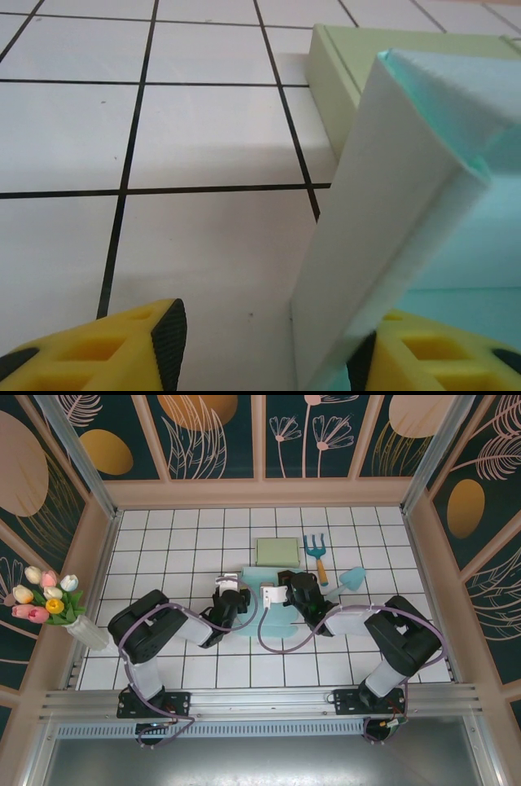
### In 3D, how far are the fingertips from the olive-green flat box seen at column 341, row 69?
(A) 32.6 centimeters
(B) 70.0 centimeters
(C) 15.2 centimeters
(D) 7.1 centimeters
(C) 15.2 centimeters

